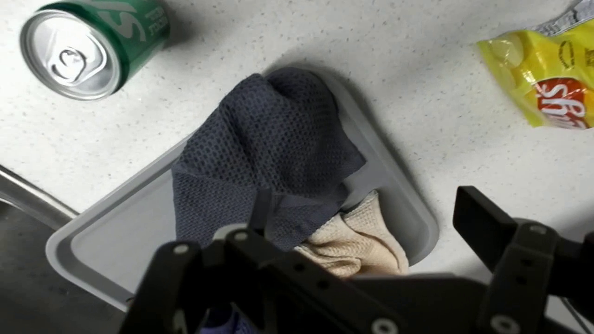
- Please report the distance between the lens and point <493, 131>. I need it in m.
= 0.352
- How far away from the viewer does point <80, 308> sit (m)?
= 0.695
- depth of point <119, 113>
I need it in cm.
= 32.9
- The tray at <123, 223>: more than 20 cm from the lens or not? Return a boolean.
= true
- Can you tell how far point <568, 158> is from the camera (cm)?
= 37.4
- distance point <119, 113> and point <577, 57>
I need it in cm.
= 39.3
